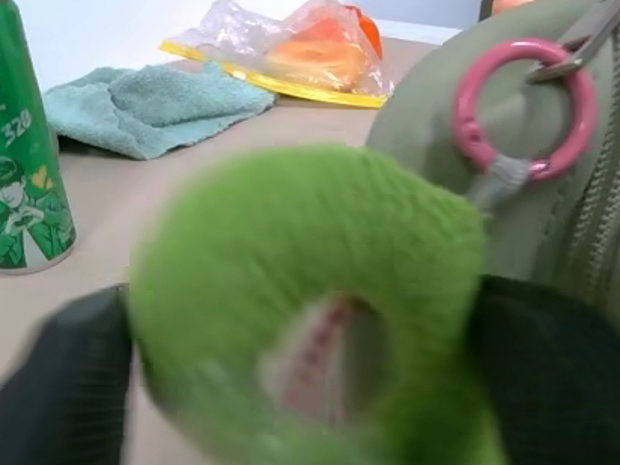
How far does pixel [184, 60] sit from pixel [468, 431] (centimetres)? The distance from pixel [468, 431] to pixel [184, 60] is 49.4 centimetres.
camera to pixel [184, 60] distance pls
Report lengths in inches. Pixel [184, 60] appears at a camera distance of 21.1 inches.
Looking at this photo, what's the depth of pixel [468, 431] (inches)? Pixel [468, 431] sits 4.0 inches from the camera.
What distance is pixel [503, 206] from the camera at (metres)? The range from the camera to pixel [503, 206] is 0.110 metres.
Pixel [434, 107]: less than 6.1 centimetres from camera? no
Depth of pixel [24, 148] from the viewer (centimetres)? The camera is separated from pixel [24, 148] by 29.5 centimetres.
